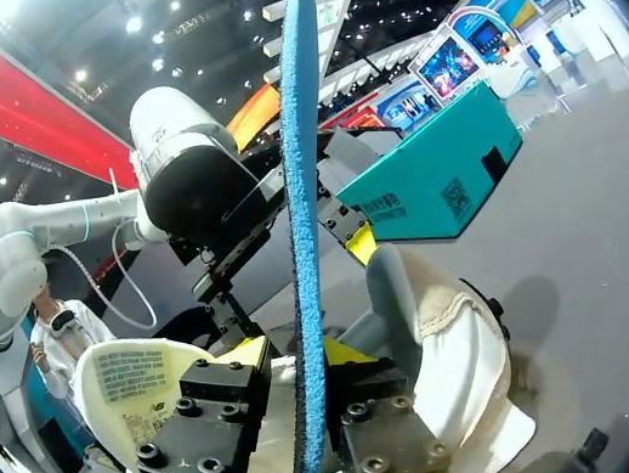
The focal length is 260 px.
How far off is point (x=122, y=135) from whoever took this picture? 434.3 cm
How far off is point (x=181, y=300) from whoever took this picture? 234.6 cm
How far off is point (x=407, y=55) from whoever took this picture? 653.0 cm
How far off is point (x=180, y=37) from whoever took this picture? 357.3 cm
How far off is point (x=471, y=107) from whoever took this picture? 32.7 cm
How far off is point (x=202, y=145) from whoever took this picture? 13.6 cm
